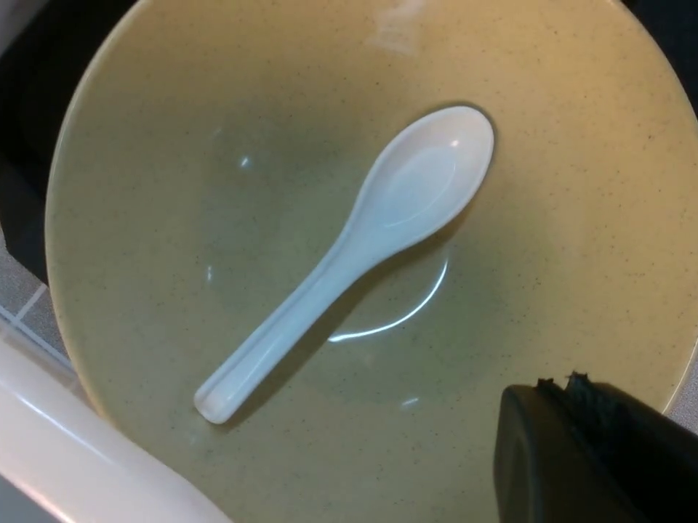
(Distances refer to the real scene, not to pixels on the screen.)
range the point at (494, 365) to the point at (240, 176): 5.2in
range the point at (278, 57) to the point at (262, 355): 4.7in
range the point at (422, 321) to the point at (360, 458): 2.7in
deeper of the point at (422, 321) and the point at (262, 355): the point at (422, 321)
